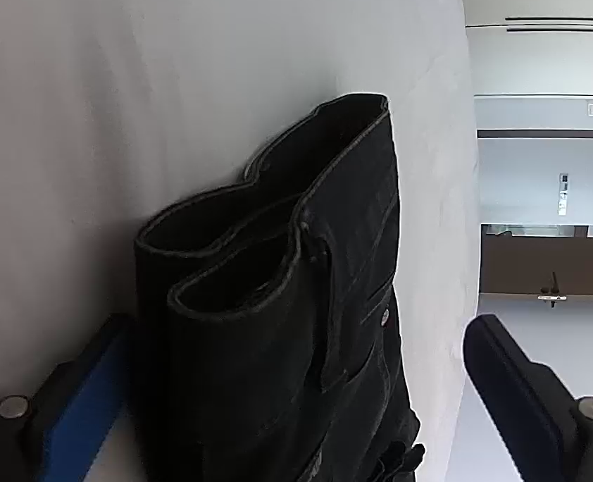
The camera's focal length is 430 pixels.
What's the range from the camera to the bed seen at (58, 24)? [inches] Number only. 3.3
The spot at pixel (11, 20) is how far from the bed seen at (58, 24)? [inches] Number only. 0.5
Of the two, the spot at pixel (135, 437) and the spot at pixel (527, 335), which is closest to the camera? spot at pixel (135, 437)
What's the camera-distance offset of the spot at pixel (524, 122) beyond the spot at pixel (579, 354)? [inches] Number only. 28.9
For this image, is the camera closer to the spot at pixel (11, 20) or not, when compared with the spot at pixel (532, 161)? yes
